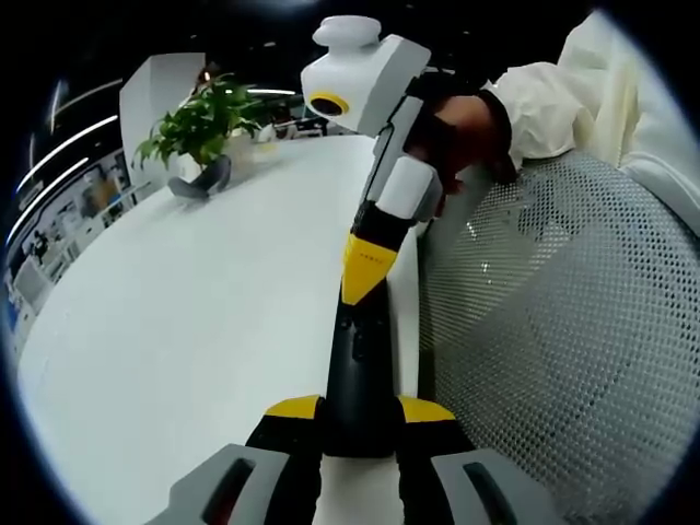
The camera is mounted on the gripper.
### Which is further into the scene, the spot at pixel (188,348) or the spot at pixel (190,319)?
The spot at pixel (190,319)

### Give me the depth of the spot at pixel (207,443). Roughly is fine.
0.09 m

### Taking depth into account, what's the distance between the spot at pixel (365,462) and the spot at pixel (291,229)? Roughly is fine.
0.26 m

